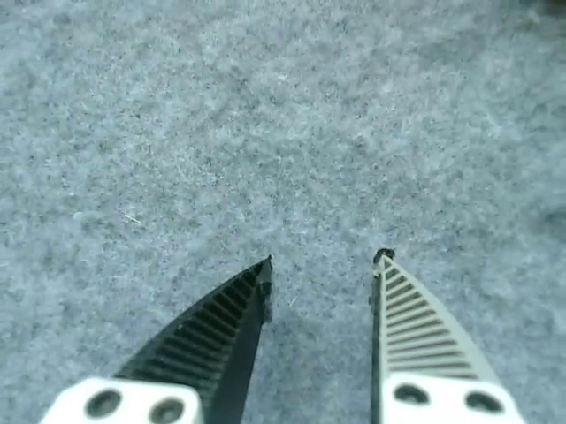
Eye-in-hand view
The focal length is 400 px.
The surface at (98, 356) and the surface at (398, 188) sit about 0.120 m from each other.
The distance from the camera to the surface at (351, 387) comes out to 0.130 m.
The depth of the surface at (370, 350) is 0.130 m.
